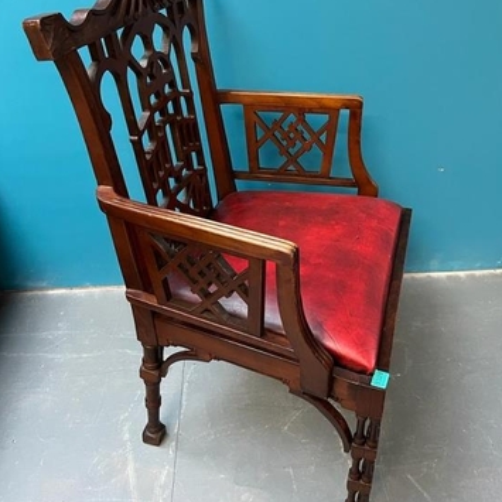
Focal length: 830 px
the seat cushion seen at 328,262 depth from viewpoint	1599mm
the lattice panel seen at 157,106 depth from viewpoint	1624mm
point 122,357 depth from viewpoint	2067mm
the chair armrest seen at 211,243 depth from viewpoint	1418mm
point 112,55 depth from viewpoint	1485mm
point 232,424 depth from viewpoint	1869mm
